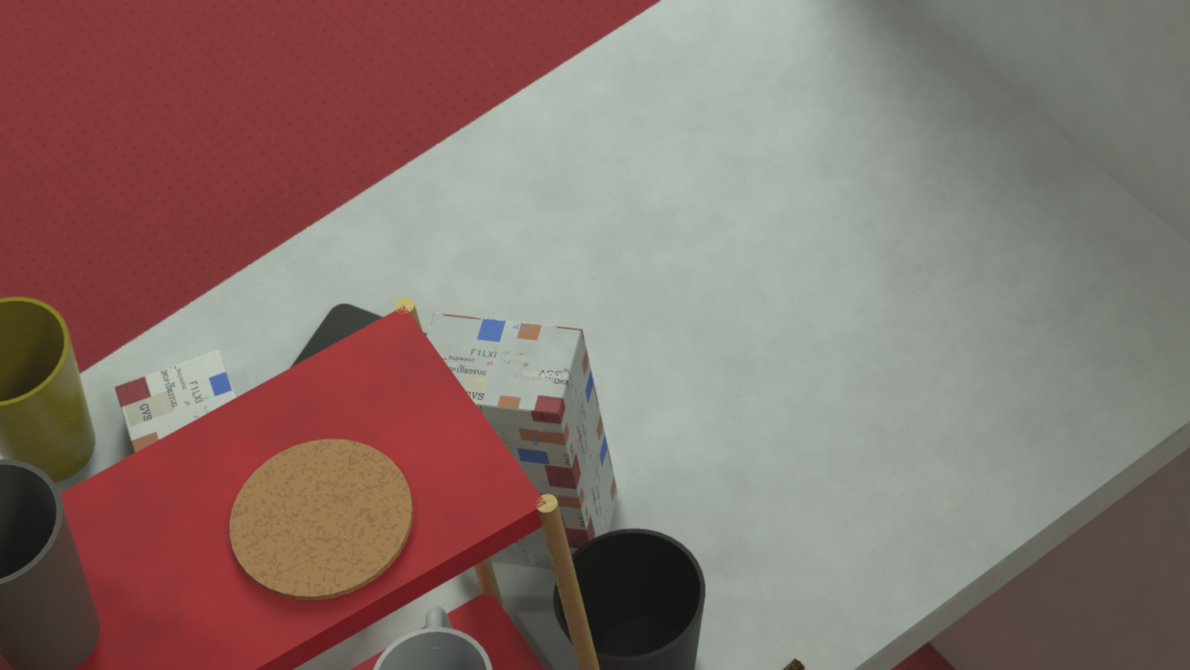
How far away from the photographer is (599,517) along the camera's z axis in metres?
1.75

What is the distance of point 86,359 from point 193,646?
1773 millimetres

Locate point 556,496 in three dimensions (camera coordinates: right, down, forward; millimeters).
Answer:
(-24, 98, 1696)

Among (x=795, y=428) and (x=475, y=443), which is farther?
(x=795, y=428)

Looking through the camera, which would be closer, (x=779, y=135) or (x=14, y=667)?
(x=14, y=667)

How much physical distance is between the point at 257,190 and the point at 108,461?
55.14 inches

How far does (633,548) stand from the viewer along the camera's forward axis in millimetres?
1694

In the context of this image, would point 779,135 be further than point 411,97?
No

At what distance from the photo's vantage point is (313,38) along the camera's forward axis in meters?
3.37

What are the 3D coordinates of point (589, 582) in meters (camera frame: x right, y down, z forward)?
(-0.003, 0.151, 1.700)

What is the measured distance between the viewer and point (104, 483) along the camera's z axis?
1.46 m

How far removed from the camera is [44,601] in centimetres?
133.7

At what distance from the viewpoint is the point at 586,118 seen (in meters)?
1.99

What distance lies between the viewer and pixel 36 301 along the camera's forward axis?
1810 mm

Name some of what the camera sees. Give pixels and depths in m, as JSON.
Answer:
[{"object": "cup", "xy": [639, 600], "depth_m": 1.728}]

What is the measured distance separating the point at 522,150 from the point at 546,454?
38.1cm

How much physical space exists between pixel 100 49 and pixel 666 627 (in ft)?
6.13

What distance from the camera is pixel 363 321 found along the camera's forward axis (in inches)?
74.71
